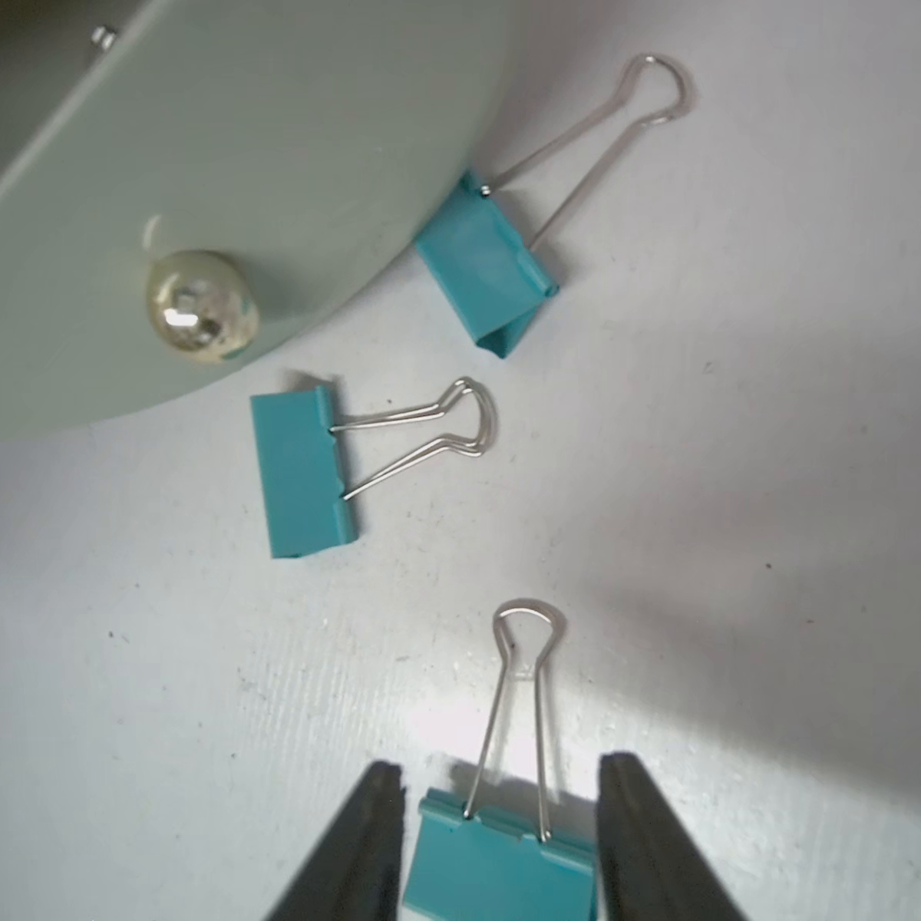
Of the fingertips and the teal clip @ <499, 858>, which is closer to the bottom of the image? the teal clip @ <499, 858>
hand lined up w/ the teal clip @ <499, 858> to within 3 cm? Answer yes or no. no
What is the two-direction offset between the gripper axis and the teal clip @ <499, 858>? right by 0.6 cm, down by 5.8 cm
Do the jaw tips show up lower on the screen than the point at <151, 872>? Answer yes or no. no
